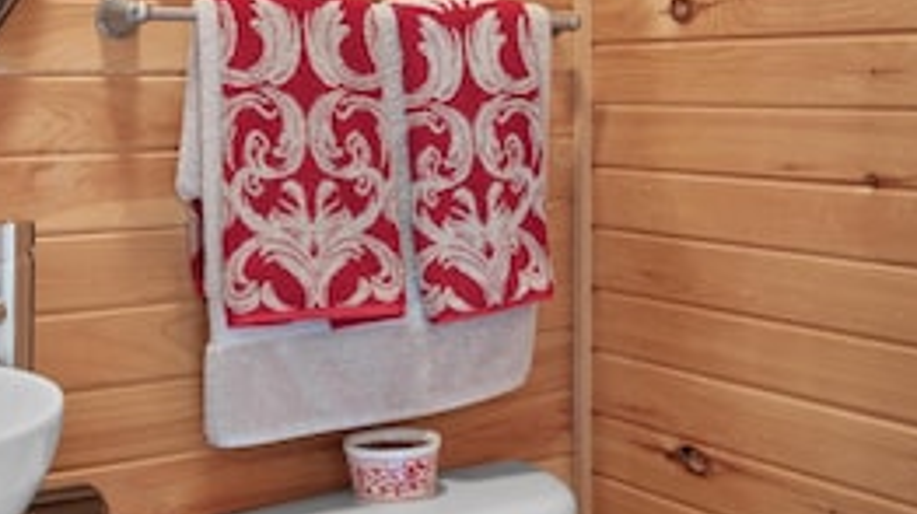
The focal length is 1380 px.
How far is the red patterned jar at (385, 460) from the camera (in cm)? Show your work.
Endpoints: (345, 465), (439, 465)
True span: about 12.0 cm
Span in the image = 439 - 345 = 94 px
Depth = focal length * true span / span in the image = 1380 * 12.0 / 94 = 176.2 cm
